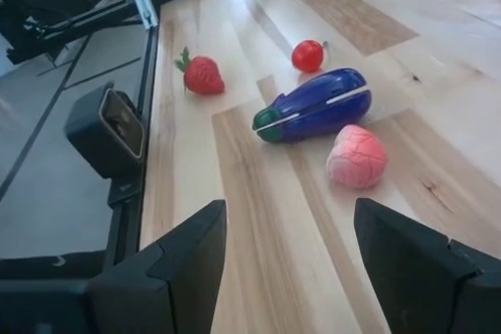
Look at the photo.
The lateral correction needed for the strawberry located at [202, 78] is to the left.
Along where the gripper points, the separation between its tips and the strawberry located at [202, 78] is 183 mm.
